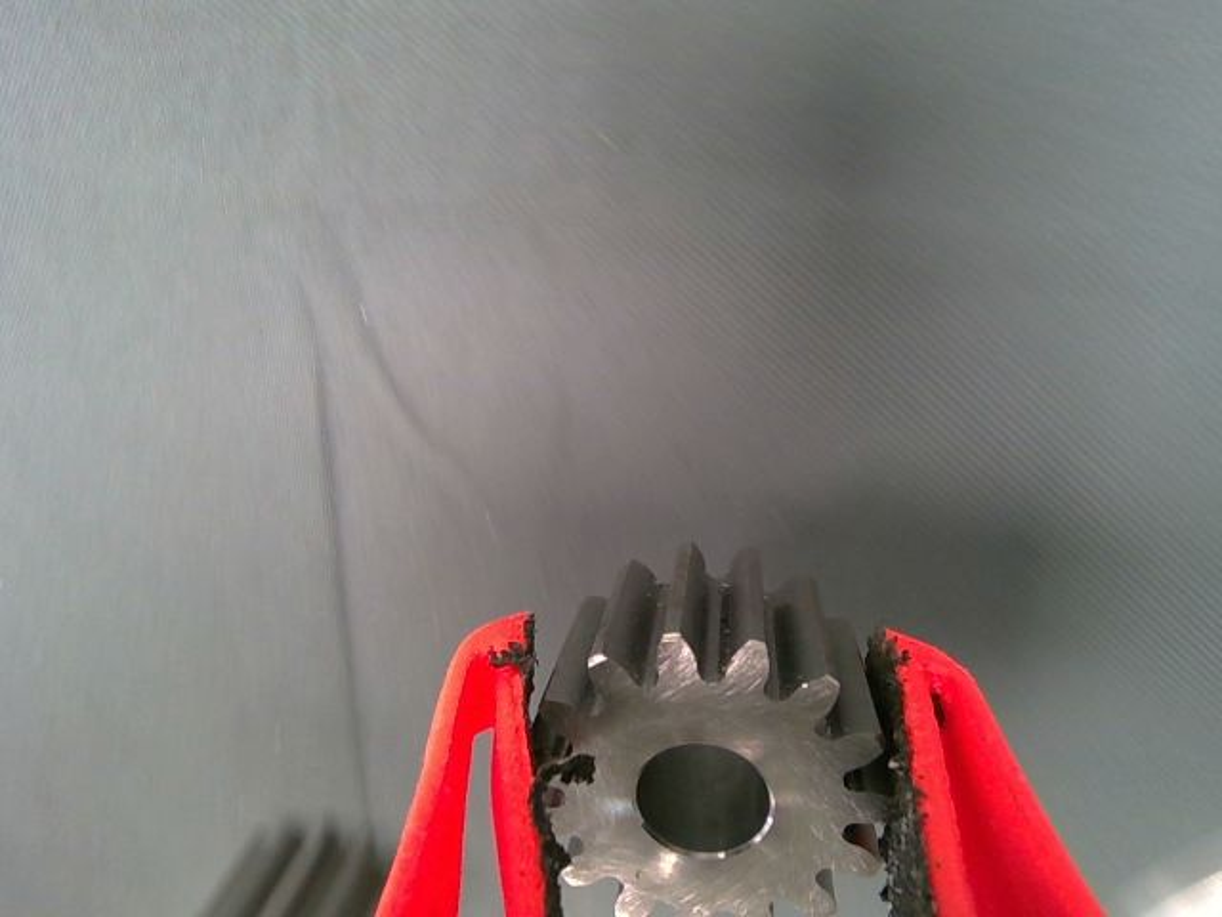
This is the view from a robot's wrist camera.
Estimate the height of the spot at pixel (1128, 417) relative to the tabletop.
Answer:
0.0 centimetres.
